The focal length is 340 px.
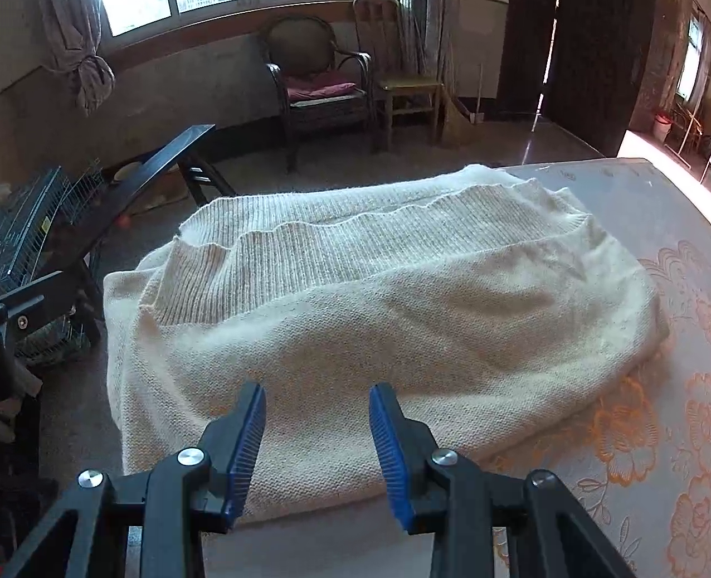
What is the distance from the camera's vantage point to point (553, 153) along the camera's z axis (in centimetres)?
221.8

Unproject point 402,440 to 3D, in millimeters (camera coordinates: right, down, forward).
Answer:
(14, 41, 88)

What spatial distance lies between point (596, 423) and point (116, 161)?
100.95 inches

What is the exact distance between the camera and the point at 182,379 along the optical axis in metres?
0.19

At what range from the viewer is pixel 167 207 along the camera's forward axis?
169.7 centimetres

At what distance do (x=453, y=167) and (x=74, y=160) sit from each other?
2.46m

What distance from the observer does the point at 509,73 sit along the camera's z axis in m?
2.33

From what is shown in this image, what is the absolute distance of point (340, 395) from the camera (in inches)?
7.94

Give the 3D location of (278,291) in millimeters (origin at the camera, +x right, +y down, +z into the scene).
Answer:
(-53, 2, 233)

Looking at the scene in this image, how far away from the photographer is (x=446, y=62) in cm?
200.8

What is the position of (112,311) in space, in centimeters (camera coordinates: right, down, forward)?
(-20.0, 1.7, 23.1)

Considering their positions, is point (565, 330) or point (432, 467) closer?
point (432, 467)

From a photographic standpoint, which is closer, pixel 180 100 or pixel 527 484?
pixel 527 484

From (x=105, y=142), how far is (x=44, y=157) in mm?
475

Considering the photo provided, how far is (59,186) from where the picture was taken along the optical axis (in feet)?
3.54

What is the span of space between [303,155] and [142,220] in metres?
1.04

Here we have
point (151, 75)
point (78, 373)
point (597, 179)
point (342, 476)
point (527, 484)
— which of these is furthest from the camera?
point (151, 75)

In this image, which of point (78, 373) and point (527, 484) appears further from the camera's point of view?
point (78, 373)

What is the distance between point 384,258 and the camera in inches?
9.97

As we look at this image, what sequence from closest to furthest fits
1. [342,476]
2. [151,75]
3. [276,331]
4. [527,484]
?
1. [527,484]
2. [342,476]
3. [276,331]
4. [151,75]

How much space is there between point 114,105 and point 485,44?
8.833ft

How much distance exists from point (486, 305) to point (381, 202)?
138 mm

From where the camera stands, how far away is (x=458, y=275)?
237 millimetres
